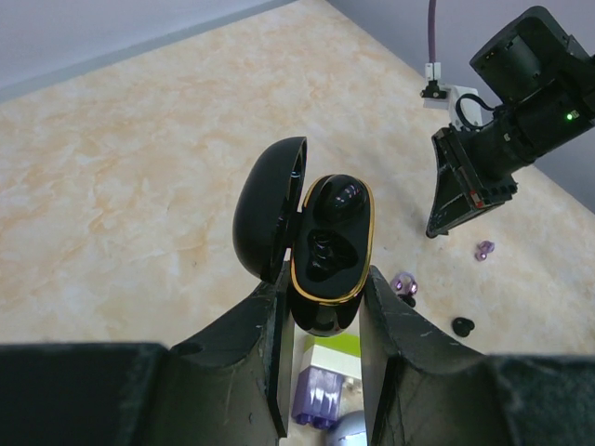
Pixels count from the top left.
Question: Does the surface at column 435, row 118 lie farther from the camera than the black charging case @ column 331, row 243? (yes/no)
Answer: Yes

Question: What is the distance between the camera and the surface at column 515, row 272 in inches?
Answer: 20.8 inches

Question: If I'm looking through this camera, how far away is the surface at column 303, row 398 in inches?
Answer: 13.3 inches

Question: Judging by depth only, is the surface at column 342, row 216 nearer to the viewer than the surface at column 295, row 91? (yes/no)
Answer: Yes

